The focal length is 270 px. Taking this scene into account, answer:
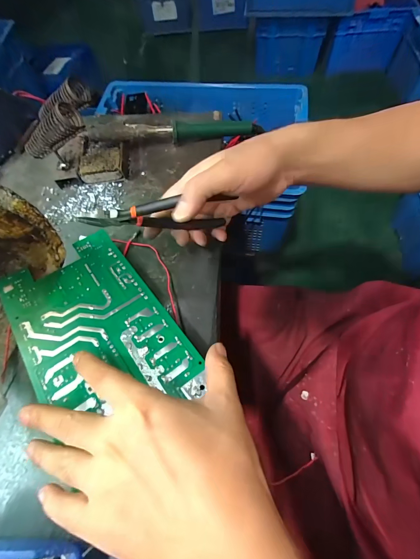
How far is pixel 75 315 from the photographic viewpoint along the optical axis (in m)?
0.278

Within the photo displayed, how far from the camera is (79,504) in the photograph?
17.1 centimetres

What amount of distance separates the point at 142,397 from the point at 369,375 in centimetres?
26.9

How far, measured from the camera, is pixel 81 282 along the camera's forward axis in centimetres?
30.0

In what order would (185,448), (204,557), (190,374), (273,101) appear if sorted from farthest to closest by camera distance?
(273,101), (190,374), (185,448), (204,557)

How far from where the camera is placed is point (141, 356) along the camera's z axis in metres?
0.248

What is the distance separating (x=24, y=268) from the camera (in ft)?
1.042

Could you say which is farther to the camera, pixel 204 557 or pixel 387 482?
pixel 387 482

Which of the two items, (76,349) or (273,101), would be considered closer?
(76,349)

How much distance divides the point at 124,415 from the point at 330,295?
1.343 feet

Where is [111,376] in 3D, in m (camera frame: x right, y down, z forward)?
(-0.071, 0.070, 0.197)

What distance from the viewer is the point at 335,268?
46.82 inches

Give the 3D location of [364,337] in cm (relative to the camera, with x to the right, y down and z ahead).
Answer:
(22.4, 8.4, 39.8)

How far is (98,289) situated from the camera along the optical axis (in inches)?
11.58

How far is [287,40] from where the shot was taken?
1.636 m

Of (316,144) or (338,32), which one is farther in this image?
(338,32)

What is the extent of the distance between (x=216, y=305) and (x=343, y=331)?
231 millimetres

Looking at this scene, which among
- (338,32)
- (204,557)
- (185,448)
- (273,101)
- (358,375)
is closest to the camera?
(204,557)

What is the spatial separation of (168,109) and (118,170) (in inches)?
23.79

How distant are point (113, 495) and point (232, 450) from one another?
7.0 cm

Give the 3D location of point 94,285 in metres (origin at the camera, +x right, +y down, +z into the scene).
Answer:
(-0.126, 0.006, 0.297)

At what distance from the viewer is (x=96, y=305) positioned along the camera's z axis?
28.3 cm

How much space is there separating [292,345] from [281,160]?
312 millimetres
